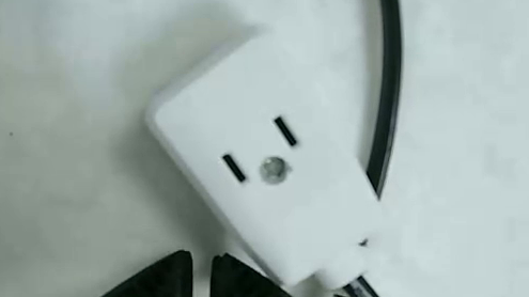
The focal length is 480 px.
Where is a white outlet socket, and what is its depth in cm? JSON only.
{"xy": [269, 176], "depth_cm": 11.3}
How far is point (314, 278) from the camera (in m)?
0.14
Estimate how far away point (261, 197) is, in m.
0.11
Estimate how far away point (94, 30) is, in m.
0.12
